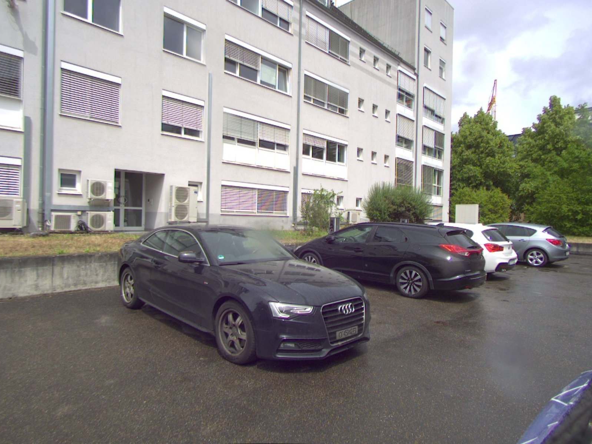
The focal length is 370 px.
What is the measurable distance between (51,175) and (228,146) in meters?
7.20

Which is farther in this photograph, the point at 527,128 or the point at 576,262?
the point at 527,128

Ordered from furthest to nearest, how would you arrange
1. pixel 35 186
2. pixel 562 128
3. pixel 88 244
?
pixel 562 128 > pixel 35 186 > pixel 88 244

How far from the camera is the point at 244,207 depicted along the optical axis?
54.9 ft

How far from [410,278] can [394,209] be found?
11.0 m

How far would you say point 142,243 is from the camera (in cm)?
560

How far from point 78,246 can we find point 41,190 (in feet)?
14.6

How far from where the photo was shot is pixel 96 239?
915cm

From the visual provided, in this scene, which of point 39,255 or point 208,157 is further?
point 208,157

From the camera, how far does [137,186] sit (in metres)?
15.4

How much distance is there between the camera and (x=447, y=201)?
111 ft

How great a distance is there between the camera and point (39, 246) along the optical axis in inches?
285

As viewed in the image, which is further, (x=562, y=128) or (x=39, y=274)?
(x=562, y=128)

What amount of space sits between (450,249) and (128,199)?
13.7m

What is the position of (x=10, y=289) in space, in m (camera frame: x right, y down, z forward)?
(-4.79, 1.09, 5.82)

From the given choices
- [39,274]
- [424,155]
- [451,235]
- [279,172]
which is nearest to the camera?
[39,274]

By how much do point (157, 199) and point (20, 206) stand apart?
4764 millimetres

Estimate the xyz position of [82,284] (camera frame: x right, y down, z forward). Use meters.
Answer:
(-4.03, 1.14, 6.67)

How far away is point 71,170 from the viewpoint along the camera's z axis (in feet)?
37.3

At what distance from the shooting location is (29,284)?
6.03m

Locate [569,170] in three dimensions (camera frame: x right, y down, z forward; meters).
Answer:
(19.07, -3.51, 27.30)

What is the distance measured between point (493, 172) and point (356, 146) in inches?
946

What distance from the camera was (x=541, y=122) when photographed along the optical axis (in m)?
41.2
